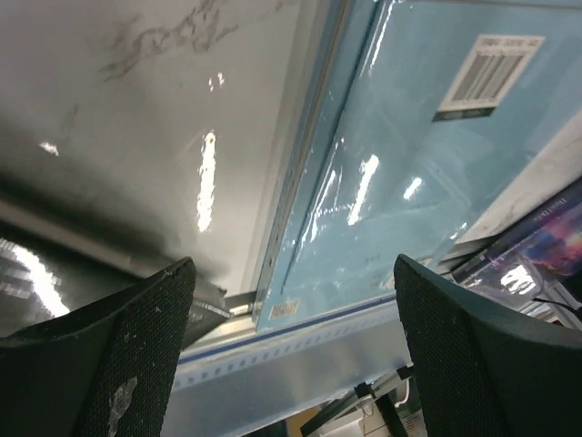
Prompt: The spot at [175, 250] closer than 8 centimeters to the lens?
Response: nope

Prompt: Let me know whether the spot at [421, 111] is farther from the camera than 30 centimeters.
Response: nope

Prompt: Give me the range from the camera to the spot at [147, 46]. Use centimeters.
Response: 9.0 centimeters

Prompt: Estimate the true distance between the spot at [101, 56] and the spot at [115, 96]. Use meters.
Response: 0.011 meters

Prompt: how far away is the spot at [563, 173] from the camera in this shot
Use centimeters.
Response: 26.8 centimeters

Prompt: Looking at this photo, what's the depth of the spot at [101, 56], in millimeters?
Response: 88 millimeters

